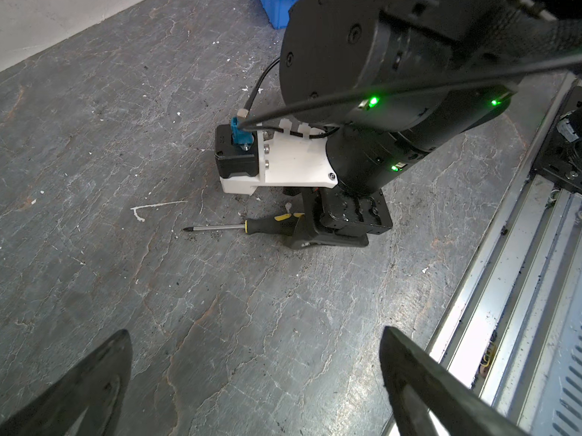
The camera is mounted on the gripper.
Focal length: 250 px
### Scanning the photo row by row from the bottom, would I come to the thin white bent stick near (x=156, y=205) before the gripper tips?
No.

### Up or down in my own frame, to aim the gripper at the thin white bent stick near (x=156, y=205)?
The gripper should go down.

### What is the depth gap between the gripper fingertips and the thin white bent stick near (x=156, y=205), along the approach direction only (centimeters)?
Approx. 22.3 centimeters.

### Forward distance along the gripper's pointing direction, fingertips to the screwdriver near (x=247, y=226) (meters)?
0.186 meters along the approach axis.

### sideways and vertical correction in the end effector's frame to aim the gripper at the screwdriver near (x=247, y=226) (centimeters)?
Shift 0.6 centimeters left and 6.2 centimeters down.

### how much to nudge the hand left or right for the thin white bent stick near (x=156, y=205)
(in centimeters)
My estimate is 12.2 centimeters left.

